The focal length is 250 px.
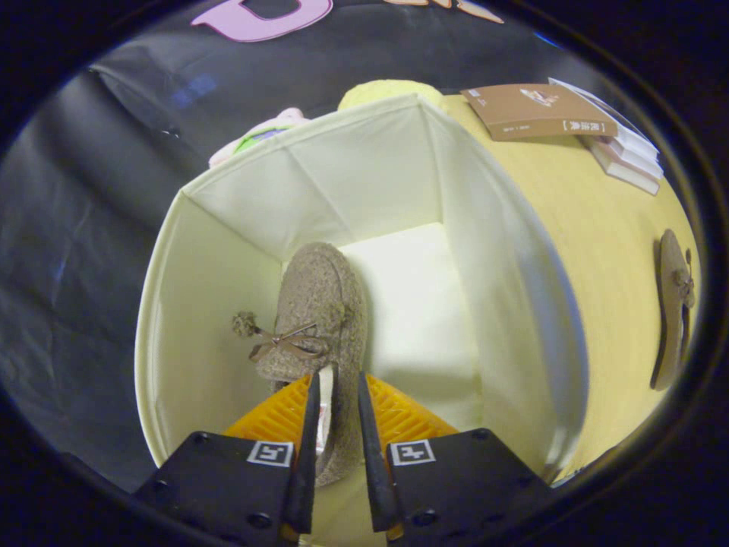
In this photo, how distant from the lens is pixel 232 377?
0.518 ft

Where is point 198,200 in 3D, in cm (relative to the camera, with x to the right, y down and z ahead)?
(-13.3, -7.0, 16.2)

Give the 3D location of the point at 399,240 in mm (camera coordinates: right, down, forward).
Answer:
(35, -38, 248)

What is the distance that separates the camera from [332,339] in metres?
0.15

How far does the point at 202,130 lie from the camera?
460 mm

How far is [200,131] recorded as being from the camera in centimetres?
46.0

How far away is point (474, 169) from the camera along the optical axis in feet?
0.34

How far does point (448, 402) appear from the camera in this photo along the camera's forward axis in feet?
0.62

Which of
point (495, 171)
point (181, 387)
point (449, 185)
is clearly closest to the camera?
point (495, 171)

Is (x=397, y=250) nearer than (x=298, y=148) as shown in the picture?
No

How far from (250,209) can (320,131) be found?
0.321ft

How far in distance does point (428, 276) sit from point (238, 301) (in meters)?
0.17

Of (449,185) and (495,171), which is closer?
(495,171)

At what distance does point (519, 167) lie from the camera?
26.6cm

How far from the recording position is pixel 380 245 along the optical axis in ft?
0.83

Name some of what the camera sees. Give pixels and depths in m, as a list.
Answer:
- open storage box [505,251]: 0.101 m

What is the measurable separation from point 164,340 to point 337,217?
0.585ft

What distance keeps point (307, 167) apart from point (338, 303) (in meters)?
0.11
